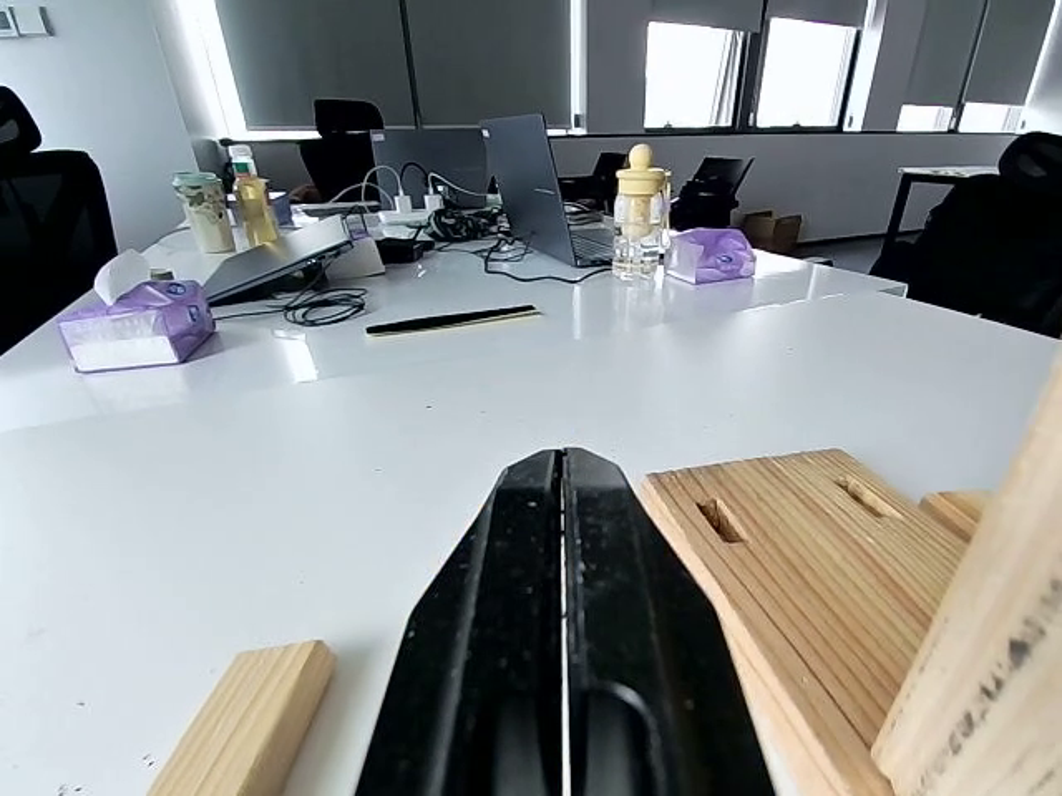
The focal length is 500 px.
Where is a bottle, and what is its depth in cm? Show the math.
Position in the image: (639, 216)
Opposite edges: (614, 211), (667, 213)
Size in pixels = sqrt((667 - 614)^2 + (213 - 211)^2) = 53 px
Physical size: about 8.4 cm
Depth = focal length * physical size / size in pixels = 500 * 8.4 / 53 = 79.2 cm
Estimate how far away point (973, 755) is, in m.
0.124
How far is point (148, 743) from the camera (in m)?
0.190
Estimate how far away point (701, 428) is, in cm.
39.7
